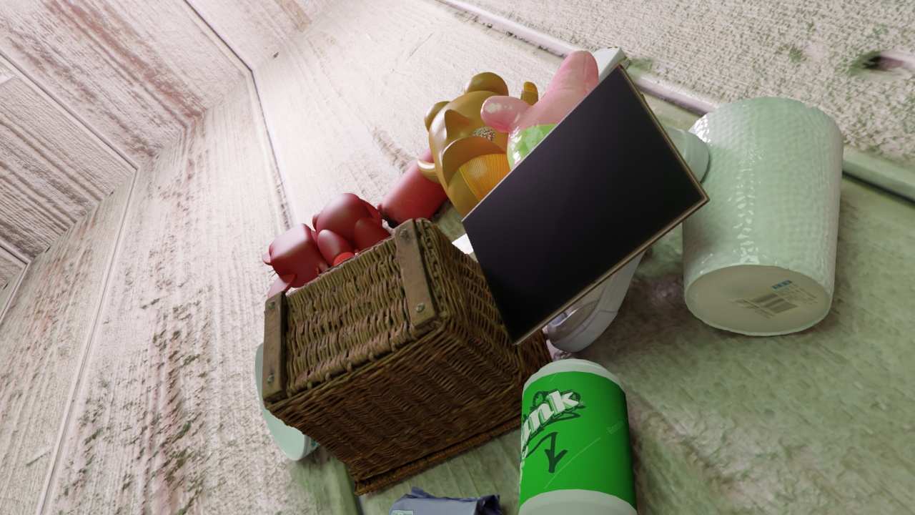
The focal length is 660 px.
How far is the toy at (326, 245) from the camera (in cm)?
99.1
